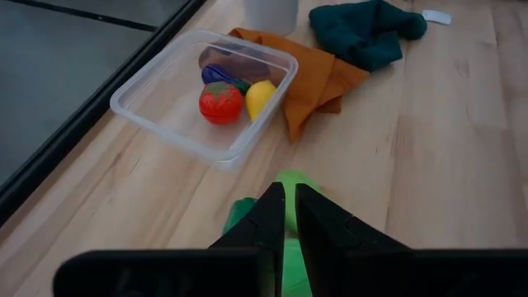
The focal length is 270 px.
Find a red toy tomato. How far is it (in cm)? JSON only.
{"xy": [220, 97], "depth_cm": 32.0}
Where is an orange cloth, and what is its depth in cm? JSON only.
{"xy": [327, 77], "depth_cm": 33.3}
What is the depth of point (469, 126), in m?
0.35
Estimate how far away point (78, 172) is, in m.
0.32
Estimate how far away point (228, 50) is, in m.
0.37
